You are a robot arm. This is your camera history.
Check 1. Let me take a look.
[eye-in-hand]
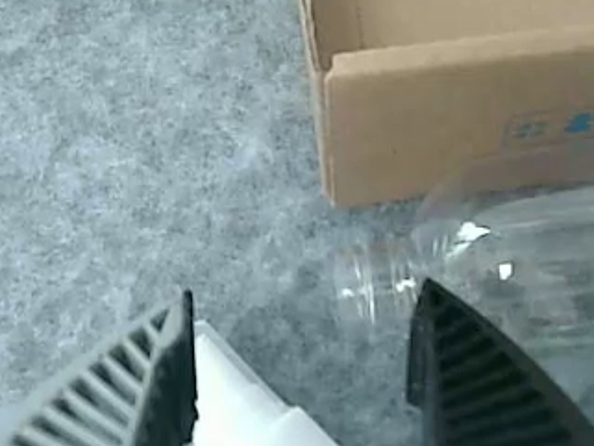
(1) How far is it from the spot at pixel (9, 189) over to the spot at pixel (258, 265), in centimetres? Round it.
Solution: 7 centimeters
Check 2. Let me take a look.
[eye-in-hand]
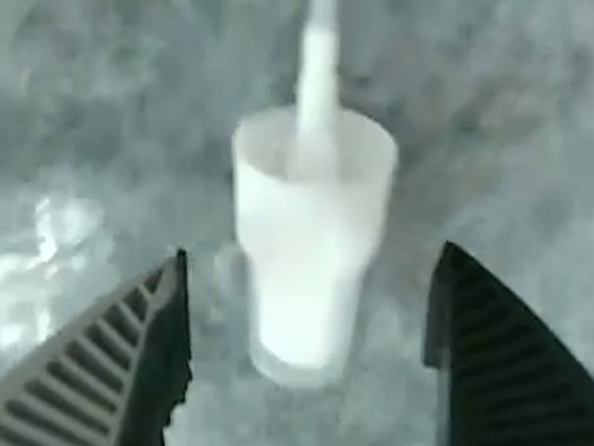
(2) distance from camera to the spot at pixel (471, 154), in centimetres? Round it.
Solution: 14 centimeters
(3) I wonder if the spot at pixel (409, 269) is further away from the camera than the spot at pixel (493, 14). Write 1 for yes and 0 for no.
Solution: 1
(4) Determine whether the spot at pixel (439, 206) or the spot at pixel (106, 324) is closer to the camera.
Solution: the spot at pixel (106, 324)
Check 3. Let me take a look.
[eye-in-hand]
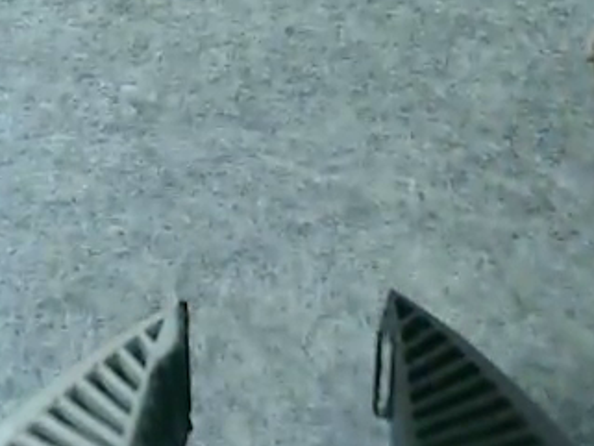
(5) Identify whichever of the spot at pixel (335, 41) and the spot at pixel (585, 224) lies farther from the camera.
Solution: the spot at pixel (335, 41)
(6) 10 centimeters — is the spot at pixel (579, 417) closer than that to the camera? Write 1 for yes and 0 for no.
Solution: 0
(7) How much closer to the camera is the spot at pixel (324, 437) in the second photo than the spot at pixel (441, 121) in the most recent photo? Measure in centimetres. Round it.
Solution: 8 centimeters
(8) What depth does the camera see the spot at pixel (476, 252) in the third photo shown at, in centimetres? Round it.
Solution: 23 centimeters
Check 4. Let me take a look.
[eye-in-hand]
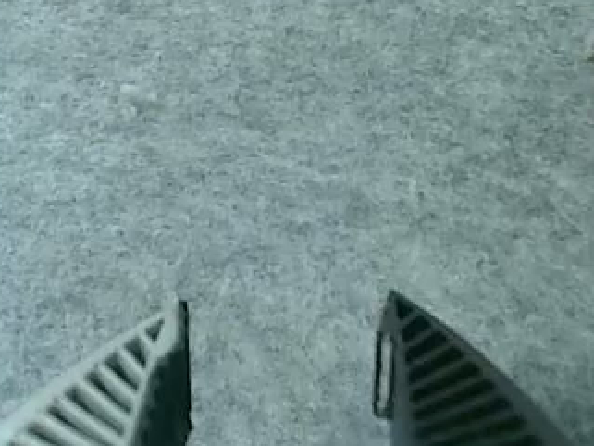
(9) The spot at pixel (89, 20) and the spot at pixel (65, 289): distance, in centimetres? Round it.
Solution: 10 centimeters
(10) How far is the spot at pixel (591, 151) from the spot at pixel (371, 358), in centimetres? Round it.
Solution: 9 centimeters
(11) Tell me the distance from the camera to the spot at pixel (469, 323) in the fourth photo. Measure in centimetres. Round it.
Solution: 22 centimeters
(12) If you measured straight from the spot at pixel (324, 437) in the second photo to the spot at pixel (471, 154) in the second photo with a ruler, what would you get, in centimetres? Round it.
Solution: 7 centimeters
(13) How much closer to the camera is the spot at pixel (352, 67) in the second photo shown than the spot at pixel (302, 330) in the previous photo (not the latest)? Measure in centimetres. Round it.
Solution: 9 centimeters
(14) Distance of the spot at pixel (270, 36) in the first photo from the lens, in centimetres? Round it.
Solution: 23 centimeters
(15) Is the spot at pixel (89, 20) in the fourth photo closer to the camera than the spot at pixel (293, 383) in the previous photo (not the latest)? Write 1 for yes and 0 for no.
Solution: 0
